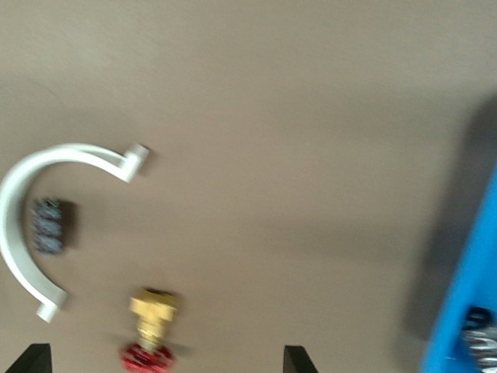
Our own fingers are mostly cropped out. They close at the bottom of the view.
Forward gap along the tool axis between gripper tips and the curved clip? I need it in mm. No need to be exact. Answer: Along the gripper's pointing direction, the curved clip lies ahead of the fingertips by 159 millimeters.
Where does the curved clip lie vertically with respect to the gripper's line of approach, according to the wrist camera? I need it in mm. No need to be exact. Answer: In the tool frame, the up-or-down offset from the tool line to the curved clip is 91 millimeters up.
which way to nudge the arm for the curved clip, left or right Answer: The lateral correction needed for the curved clip is to the left.
